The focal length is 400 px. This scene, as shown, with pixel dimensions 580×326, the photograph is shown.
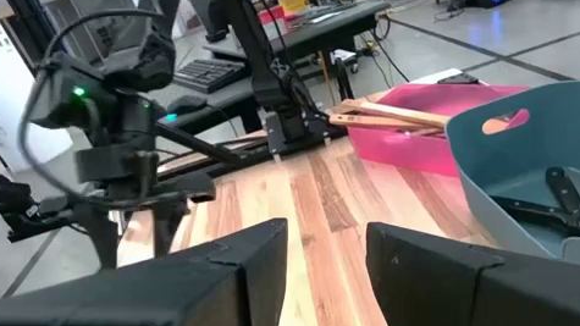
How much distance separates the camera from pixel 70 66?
1.344ft

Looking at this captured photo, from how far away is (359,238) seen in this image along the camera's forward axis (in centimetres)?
51.9

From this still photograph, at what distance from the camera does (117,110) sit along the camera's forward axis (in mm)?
452

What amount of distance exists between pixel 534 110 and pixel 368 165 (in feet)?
0.87

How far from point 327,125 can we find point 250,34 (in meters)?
0.24

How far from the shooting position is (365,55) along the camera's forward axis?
3.94m

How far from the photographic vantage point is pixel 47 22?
0.68m

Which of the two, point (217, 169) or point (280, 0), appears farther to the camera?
point (280, 0)

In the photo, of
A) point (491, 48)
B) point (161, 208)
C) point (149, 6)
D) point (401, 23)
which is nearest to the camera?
point (161, 208)

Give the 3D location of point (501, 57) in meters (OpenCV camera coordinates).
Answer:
(1.724, -0.857, 3.196)

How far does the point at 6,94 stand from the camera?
12.186ft

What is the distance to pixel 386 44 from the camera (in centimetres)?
440.8

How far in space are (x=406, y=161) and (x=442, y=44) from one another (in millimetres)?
3740

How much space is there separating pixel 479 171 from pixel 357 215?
172mm

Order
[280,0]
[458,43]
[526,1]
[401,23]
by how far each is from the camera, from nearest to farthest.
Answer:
[280,0] → [458,43] → [526,1] → [401,23]

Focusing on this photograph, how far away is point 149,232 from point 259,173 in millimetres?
228

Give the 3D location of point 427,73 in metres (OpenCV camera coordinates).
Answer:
(1.178, -0.760, 3.360)

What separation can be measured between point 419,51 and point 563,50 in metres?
1.25

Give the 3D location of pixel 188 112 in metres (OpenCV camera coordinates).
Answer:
(-0.263, -0.130, 1.031)

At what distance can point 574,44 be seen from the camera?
300.8 cm

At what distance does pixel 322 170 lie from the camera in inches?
28.07

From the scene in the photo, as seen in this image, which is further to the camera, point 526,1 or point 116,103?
point 526,1
